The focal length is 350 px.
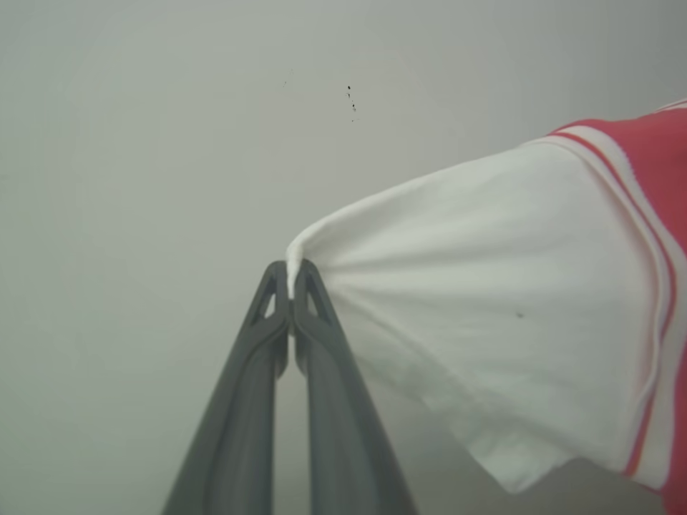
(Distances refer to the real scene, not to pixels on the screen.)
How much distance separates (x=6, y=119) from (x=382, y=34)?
0.53 meters

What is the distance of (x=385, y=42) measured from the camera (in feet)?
1.56

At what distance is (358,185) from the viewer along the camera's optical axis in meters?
0.51

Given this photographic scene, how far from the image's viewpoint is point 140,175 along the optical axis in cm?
46.1

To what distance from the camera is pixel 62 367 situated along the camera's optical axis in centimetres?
50.2

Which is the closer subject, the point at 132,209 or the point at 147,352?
the point at 132,209

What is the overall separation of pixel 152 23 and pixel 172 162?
185 mm

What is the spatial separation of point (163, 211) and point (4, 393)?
1.348ft

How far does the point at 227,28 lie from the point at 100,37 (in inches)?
6.75

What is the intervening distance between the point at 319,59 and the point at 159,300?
418 millimetres

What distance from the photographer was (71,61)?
0.41m

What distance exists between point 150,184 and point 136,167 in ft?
0.10

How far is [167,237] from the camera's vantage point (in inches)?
19.10

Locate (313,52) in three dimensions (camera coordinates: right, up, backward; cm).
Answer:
(-4.0, 27.9, -46.4)

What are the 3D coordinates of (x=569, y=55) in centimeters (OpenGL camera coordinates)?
(32.4, 29.1, -51.6)

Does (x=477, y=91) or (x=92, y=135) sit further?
(x=477, y=91)

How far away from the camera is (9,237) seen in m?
0.45

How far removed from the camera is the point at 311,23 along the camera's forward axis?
45.6cm

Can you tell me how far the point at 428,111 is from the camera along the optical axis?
1.654ft

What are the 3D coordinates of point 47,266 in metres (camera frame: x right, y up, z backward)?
(-0.437, -0.014, -0.466)

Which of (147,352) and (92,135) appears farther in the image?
(147,352)
